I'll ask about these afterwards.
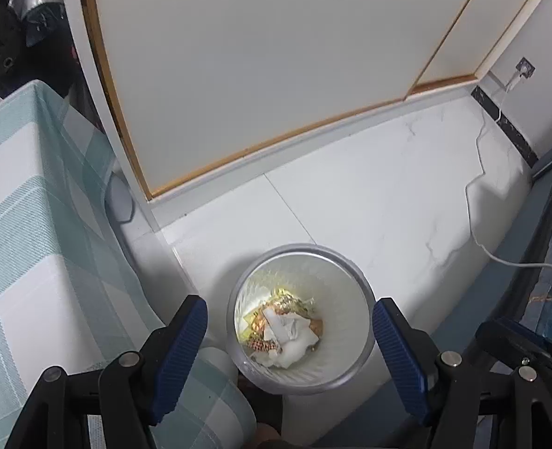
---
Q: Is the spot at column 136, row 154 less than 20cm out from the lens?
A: no
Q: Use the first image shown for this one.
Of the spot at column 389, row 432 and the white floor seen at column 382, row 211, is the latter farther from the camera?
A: yes
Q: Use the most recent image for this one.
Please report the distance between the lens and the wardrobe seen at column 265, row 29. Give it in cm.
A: 31.6cm
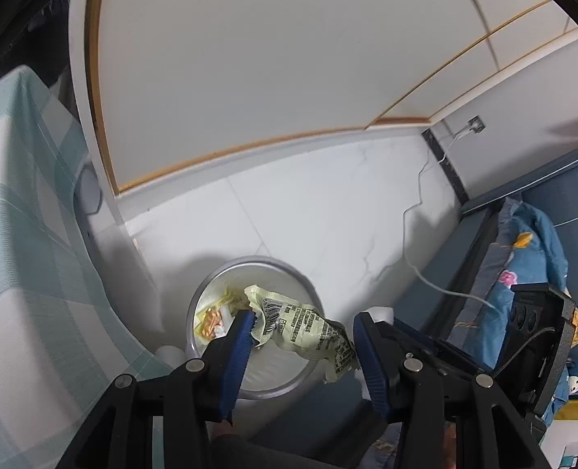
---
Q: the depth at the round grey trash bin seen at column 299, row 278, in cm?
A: 36.6cm
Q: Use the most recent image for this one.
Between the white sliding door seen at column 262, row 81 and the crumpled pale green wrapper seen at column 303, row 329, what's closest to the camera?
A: the crumpled pale green wrapper
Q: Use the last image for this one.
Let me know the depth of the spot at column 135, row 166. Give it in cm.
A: 35.2cm
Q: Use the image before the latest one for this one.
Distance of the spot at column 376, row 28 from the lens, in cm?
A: 41.2cm
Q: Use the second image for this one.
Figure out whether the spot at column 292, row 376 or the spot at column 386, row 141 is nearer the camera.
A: the spot at column 292, row 376
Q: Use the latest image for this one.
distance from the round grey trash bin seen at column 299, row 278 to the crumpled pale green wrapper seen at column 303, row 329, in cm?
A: 26.3cm
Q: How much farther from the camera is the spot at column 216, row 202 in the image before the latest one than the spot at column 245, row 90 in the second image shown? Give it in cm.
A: 30.6cm
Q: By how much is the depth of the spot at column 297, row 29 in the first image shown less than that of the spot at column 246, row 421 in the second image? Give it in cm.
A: 8.5cm
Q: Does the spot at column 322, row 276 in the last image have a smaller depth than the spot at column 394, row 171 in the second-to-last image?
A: yes
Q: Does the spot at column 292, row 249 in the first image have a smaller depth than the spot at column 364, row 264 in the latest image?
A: yes
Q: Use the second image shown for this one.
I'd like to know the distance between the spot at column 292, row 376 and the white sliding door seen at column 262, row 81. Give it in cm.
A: 44.6cm
